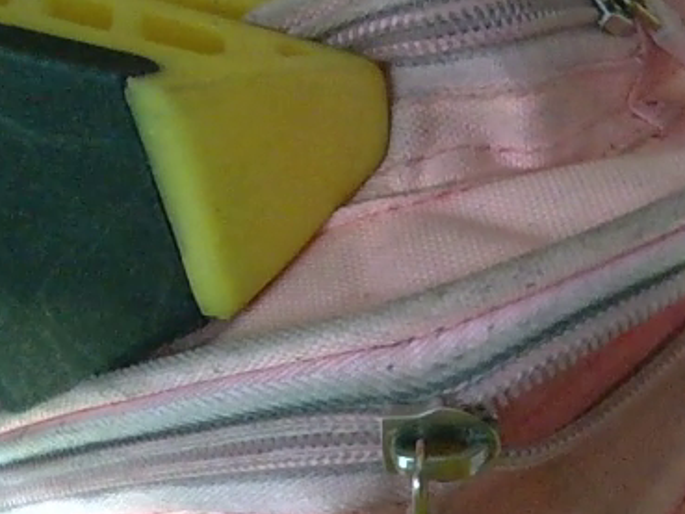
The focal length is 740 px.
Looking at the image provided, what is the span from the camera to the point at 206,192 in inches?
3.49

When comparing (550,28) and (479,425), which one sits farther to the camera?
(550,28)

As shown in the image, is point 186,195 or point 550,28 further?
point 550,28

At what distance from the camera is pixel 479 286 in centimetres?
8.9

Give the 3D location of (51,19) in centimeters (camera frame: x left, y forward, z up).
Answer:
(3.3, 8.7, 2.7)

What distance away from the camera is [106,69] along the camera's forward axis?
8.0 centimetres

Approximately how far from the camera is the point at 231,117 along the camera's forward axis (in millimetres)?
88

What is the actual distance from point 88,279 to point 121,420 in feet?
0.069

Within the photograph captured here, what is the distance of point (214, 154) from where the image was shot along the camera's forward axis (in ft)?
0.287

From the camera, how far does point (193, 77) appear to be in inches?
3.32

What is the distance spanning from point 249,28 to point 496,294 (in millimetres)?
47

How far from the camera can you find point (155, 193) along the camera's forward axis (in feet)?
0.286

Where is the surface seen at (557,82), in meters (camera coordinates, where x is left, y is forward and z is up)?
(-0.033, 0.111, 0.026)

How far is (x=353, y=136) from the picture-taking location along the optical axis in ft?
0.343

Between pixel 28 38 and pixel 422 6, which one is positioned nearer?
pixel 28 38

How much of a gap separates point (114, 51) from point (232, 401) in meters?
0.044

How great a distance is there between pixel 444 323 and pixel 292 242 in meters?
0.027
